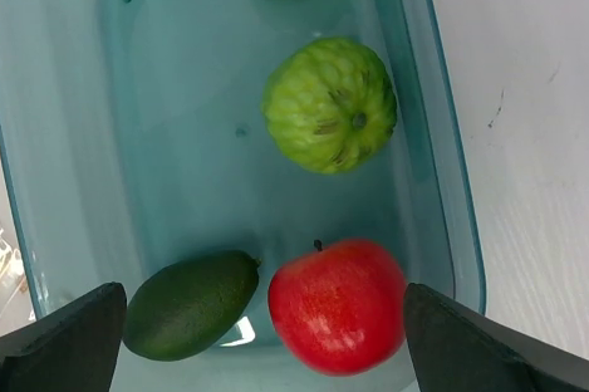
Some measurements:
**If this photo were printed on thin paper and viewed through the back against a light, would the dark green avocado appear to the right or left of the bumpy light green fruit at [332, 104]?
(a) left
(b) right**
(b) right

**In image coordinates where y increases downward, which object has the smaller y value: the dark green avocado or the bumpy light green fruit at [332, 104]?
(a) the dark green avocado
(b) the bumpy light green fruit**
(b) the bumpy light green fruit

**A lid slides in horizontally and hides the red apple only after hiding the dark green avocado. From which side of the image does it enter: right or left?
(a) right
(b) left**
(b) left

